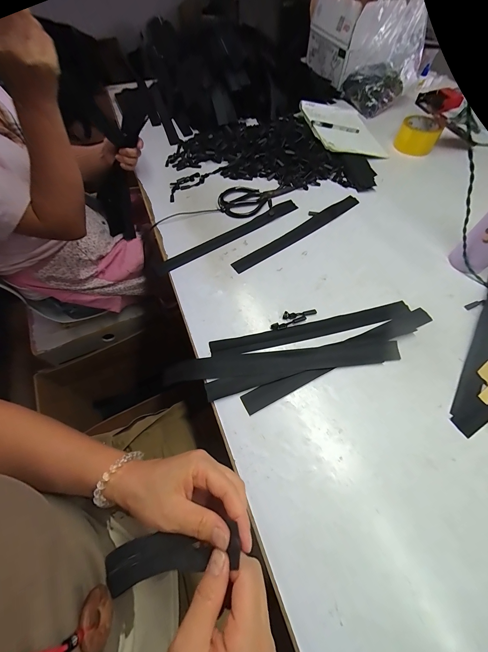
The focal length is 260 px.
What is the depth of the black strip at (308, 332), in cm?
44.3
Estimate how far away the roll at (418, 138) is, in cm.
71.5
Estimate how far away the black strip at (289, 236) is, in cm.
56.0
